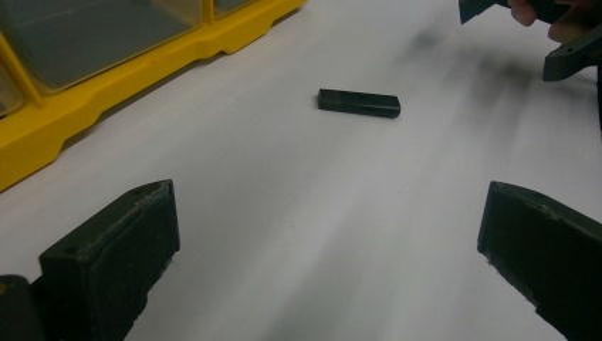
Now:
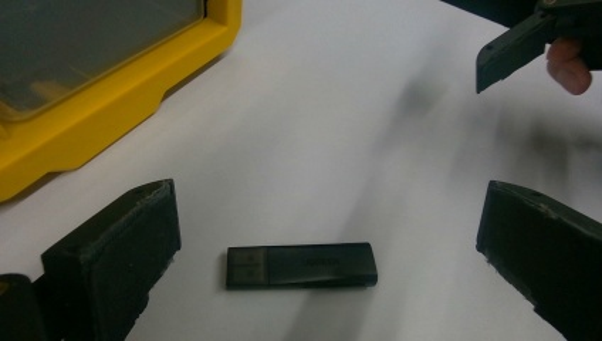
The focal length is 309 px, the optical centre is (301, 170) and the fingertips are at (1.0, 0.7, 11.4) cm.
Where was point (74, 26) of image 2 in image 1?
out of view
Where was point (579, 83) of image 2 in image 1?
[528, 18]
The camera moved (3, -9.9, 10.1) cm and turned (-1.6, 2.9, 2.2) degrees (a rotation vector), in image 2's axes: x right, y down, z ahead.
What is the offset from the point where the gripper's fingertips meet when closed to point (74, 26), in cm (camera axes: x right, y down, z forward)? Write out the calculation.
Same point in image 1: out of view, so can't triangulate
Depth ≈ 12.0 cm
Right of the camera = (x - centre x) · depth / focal length = (74 - 301) · 12.0 / 309 = -8.8 cm
Down from the camera = (y - centre y) · depth / focal length = (26 - 170) · 12.0 / 309 = -5.6 cm
Offset = (right, down, depth) - fingertips = (-8.8, -5.6, 12.0) - (1.0, 0.7, 11.4) = (-9.8, -6.3, 0.6) cm
Between the fingers? no
